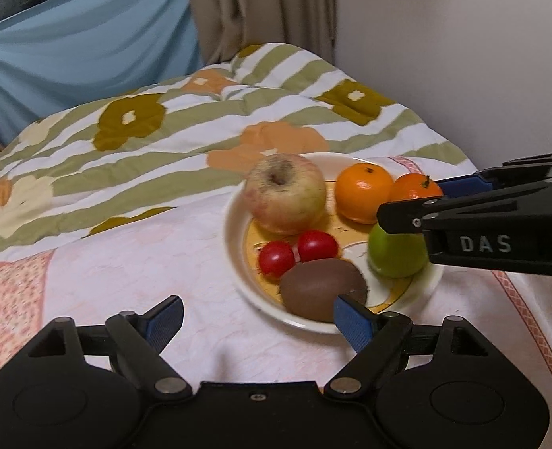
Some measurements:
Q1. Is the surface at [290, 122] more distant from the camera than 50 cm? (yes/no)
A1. yes

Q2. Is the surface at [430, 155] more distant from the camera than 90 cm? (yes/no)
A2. no

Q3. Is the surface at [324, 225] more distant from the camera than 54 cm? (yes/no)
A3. no

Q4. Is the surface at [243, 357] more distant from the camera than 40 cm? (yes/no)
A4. no

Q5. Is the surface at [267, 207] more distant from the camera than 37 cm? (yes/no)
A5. no

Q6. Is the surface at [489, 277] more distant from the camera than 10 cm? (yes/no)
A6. yes

